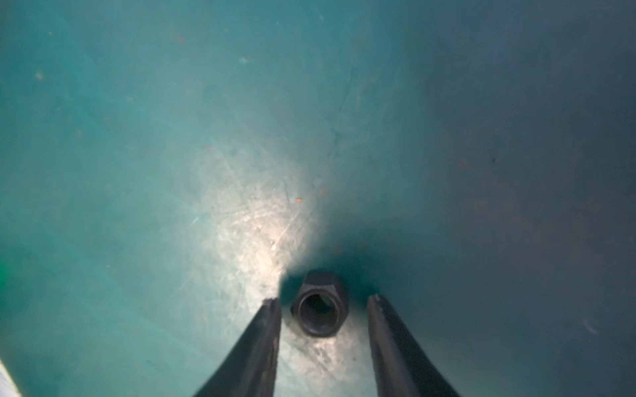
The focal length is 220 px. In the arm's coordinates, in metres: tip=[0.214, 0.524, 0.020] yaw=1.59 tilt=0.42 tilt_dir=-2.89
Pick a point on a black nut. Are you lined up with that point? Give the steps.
Black nut: pixel (321, 302)
Spot straight below the gripper: (328, 322)
Gap right in the image ≈ -0.003 m
Gap up in the image ≈ 0.008 m
Image right, in the arm's axes = (cos(yaw), sin(yaw)) = (cos(1.59), sin(1.59)) = (-0.019, 1.000)
Image up, in the arm's axes = (-sin(yaw), cos(yaw)) = (-1.000, -0.019)
Move = gap right · image right + gap up · image up = -0.003 · (-0.019, 1.000) + 0.008 · (-1.000, -0.019) = (-0.008, -0.003) m
New position = tip + move = (0.214, 0.524) + (-0.008, -0.003) = (0.206, 0.521) m
Distance to move = √((-0.008)² + (-0.003)²) = 0.009 m
Lined up (within 0.02 m)? 0.009 < 0.02, so yes
